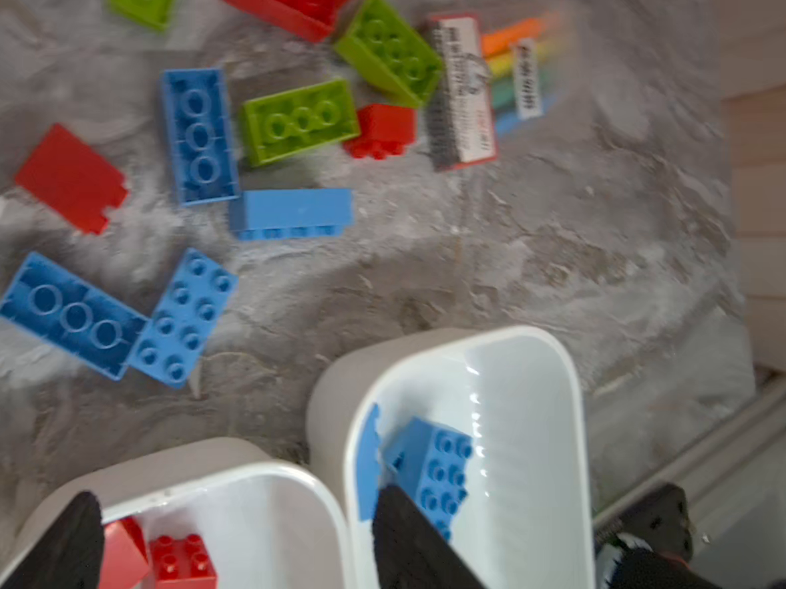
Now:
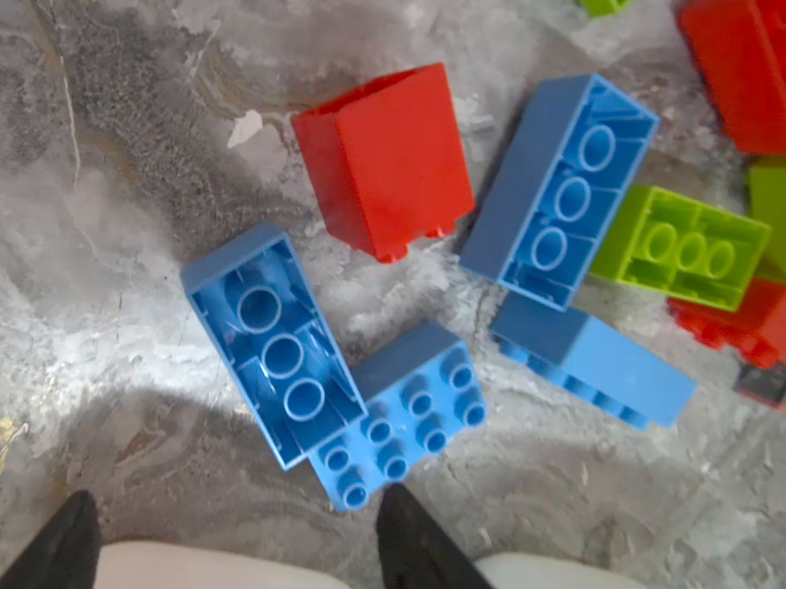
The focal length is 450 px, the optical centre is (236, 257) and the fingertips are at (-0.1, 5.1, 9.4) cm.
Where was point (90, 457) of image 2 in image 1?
[13, 448]
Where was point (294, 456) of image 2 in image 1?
[120, 369]
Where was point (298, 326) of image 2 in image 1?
[84, 296]
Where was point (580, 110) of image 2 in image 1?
[169, 91]
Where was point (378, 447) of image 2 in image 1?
[176, 336]
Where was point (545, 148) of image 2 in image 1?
[166, 120]
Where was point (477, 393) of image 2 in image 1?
[222, 271]
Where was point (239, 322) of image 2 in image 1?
[41, 313]
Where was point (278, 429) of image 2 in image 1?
[105, 360]
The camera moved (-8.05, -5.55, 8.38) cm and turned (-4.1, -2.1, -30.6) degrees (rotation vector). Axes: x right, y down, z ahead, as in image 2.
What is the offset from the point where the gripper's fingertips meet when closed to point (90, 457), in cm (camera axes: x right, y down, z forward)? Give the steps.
In image 1: (13, 448)
Lens distortion: small
Without the rotation = (13, 448) rotated by (4.1, 2.1, 30.6) degrees = (-19, 280)
Parallax in y = 280 - 457 = -177 px
Pixels from centre = 280 - 257 = 23 px
Depth = (focal length * move down - pixels from centre * move ahead) / parallax = (450 * (-5.55) - 23 * 8.38) / (-177) = (-2497.5 - 192.74) / (-177) = -2690.24 / (-177) = 15.2 cm
Right of the camera: about -4.9 cm
Down from the camera: about 6.3 cm
Offset = (right, down, depth) - fingertips = (-4.9, 6.3, 15.2) - (-0.1, 5.1, 9.4) = (-4.8, 1.2, 5.8) cm
Is that point where the fingertips would close? no
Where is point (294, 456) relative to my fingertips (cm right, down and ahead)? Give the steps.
In image 1: (120, 369)
Lens distortion: small
Without the rotation = (120, 369) rotated by (4.1, 2.1, 30.6) degrees = (106, 267)
Parallax in y = 267 - 456 = -189 px
Pixels from centre = 267 - 257 = 10 px
Depth = (focal length * move down - pixels from centre * move ahead) / parallax = (450 * (-5.55) - 10 * 8.38) / (-189) = (-2497.5 - 83.8) / (-189) = -2581.3 / (-189) = 13.7 cm
Right of the camera: about 1.8 cm
Down from the camera: about 5.7 cm
Offset = (right, down, depth) - fingertips = (1.8, 5.7, 13.7) - (-0.1, 5.1, 9.4) = (1.9, 0.6, 4.3) cm
Is that point where the fingertips would close? no
